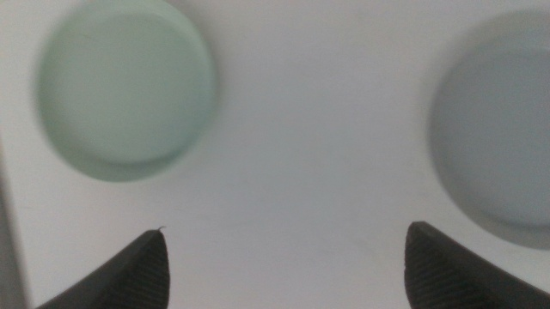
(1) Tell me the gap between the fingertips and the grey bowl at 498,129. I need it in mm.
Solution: 307 mm
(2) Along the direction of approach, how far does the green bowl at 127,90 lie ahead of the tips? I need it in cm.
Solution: 29.3 cm
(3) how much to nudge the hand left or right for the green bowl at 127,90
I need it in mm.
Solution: left: 153 mm
